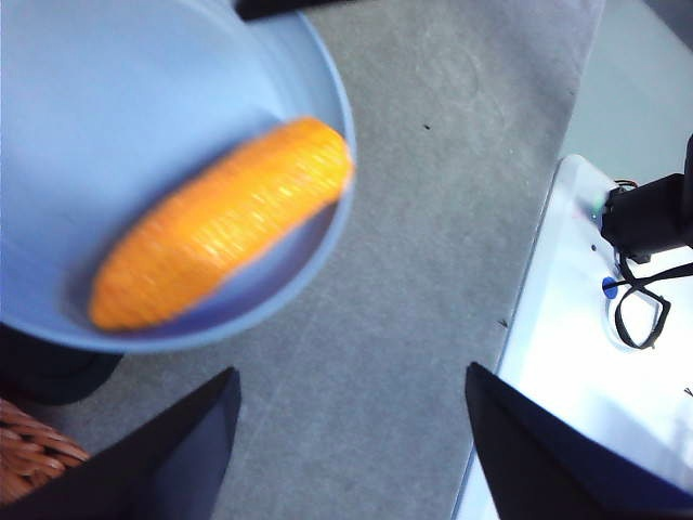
- shift to point the fingers at the basket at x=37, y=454: 5 inches to the left, 2 inches down
- end effector lateral offset to the plate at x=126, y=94: 4 inches to the left
- forward reach from the jaw tips to the plate: 6 inches
